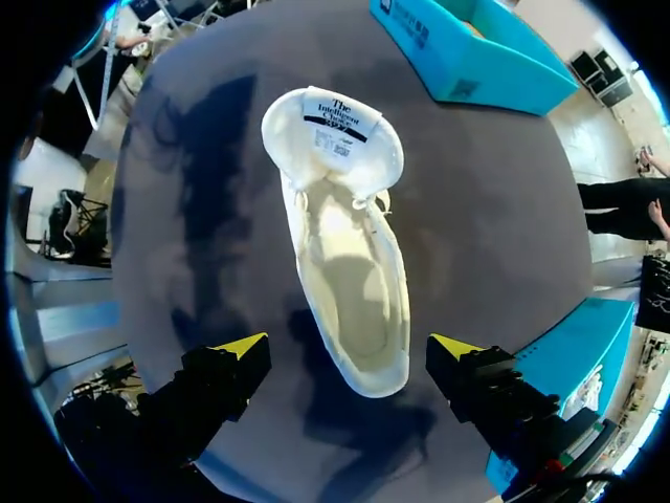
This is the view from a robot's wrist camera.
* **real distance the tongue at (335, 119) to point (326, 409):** 309 mm.
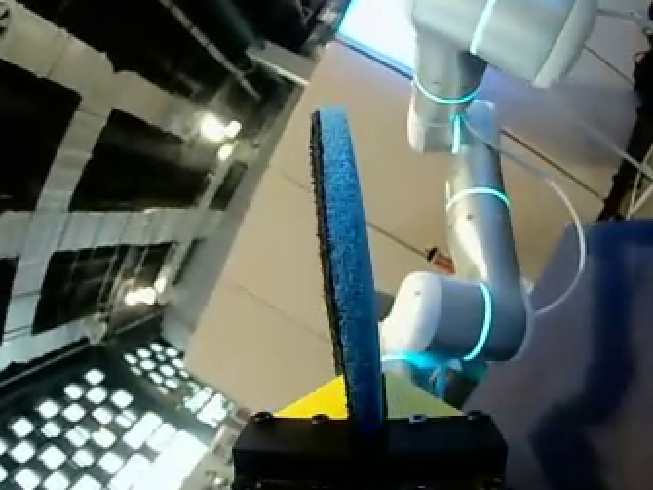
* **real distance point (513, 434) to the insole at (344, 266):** 822 mm.
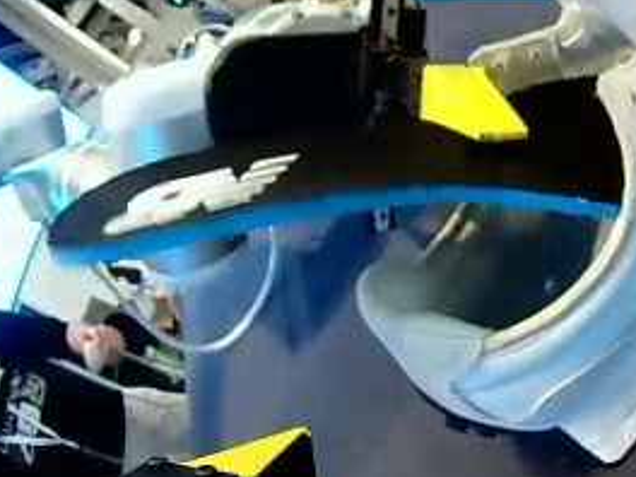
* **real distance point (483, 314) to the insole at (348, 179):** 69 mm.
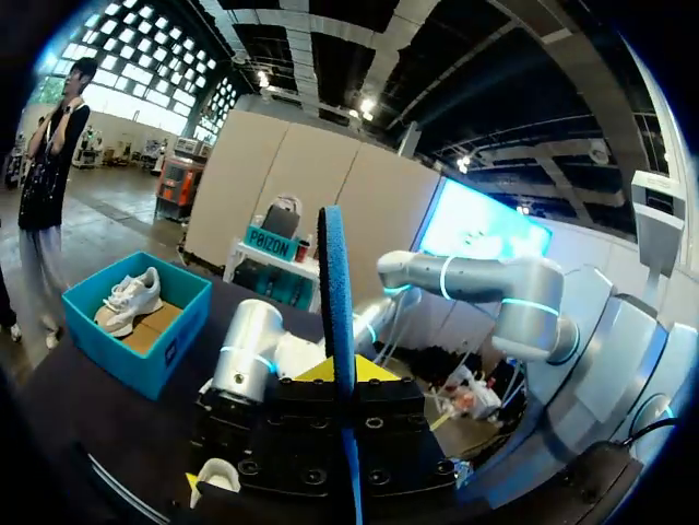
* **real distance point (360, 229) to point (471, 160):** 6069 mm.
